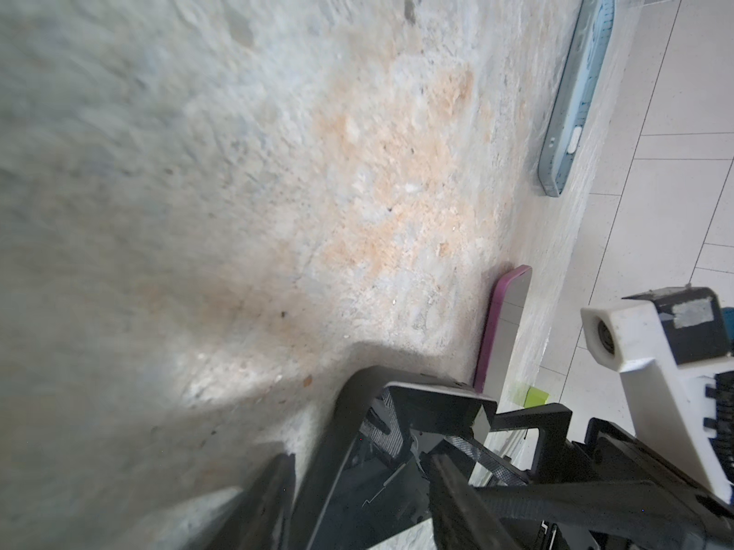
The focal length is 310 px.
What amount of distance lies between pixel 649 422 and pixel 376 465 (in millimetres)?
147

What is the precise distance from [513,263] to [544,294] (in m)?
0.211

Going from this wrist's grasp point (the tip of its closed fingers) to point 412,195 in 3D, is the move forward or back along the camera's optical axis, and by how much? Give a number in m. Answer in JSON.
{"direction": "forward", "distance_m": 0.027}

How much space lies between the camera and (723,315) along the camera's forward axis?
5.70 inches

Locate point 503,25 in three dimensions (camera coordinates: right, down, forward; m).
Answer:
(0.061, -0.105, 0.147)

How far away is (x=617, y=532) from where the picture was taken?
0.382 feet

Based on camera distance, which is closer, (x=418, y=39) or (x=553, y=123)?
(x=418, y=39)

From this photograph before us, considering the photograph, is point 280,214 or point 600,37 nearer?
point 280,214

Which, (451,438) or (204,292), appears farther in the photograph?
(451,438)

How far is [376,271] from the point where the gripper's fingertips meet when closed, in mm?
60

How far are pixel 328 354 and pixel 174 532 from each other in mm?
55

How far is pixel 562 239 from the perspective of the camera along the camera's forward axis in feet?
1.437

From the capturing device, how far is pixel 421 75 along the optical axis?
107 millimetres

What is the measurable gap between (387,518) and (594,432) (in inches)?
6.11

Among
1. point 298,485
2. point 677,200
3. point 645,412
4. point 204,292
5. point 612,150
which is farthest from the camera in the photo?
point 612,150

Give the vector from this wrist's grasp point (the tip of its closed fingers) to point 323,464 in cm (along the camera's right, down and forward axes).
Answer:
(-1.3, 0.3, 0.9)

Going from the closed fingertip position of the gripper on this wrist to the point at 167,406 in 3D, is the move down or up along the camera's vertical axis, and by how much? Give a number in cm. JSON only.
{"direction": "up", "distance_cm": 3.1}

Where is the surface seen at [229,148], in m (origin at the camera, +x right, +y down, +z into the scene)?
(-0.028, -0.023, 0.062)

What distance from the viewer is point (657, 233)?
1.792 feet

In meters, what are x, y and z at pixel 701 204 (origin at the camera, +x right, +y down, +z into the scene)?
(0.544, -0.107, 0.517)

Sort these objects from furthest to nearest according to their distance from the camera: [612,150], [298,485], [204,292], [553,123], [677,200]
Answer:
1. [612,150]
2. [677,200]
3. [553,123]
4. [298,485]
5. [204,292]

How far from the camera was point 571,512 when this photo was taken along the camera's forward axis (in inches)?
4.84

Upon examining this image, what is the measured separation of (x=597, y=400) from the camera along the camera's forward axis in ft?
1.905

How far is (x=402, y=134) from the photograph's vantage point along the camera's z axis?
10.5 centimetres

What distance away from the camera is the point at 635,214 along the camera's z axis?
0.565 metres

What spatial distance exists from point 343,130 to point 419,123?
3.9 centimetres
